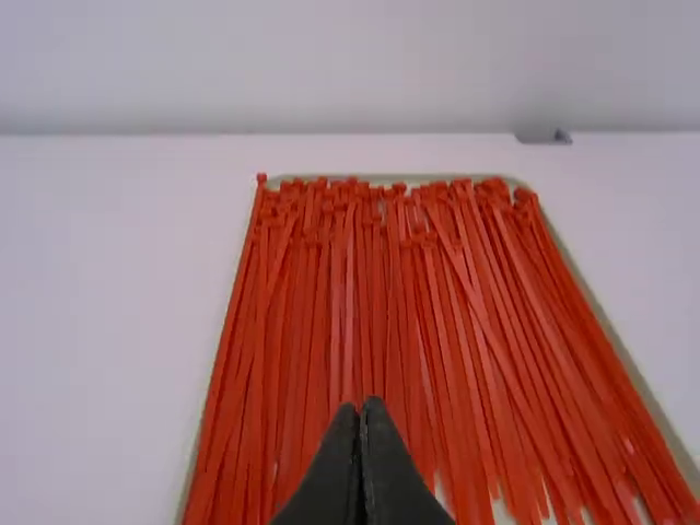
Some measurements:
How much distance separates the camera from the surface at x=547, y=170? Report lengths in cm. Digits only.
46.0
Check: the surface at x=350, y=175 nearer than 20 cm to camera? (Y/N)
N
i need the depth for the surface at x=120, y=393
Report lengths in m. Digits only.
0.254
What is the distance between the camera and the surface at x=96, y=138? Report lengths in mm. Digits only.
497
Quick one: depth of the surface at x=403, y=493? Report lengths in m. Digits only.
0.057
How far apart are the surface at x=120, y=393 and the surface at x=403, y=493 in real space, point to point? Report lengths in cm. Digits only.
25.1
